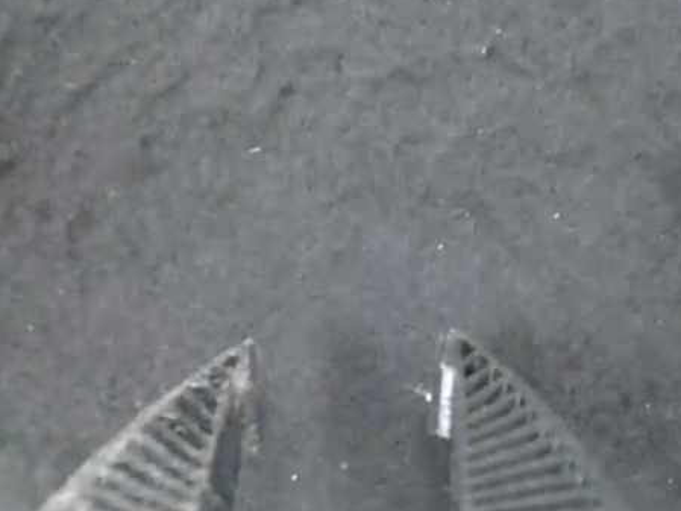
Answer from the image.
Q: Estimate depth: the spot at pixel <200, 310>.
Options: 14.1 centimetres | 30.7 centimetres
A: 14.1 centimetres
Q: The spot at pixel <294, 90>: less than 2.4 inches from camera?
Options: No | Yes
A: No
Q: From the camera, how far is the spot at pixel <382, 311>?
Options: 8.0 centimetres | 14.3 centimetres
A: 14.3 centimetres
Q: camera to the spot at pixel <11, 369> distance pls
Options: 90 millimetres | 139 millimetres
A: 139 millimetres
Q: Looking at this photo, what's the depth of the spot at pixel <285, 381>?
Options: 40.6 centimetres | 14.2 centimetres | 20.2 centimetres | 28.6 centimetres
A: 14.2 centimetres
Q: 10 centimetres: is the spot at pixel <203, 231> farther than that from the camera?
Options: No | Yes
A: Yes
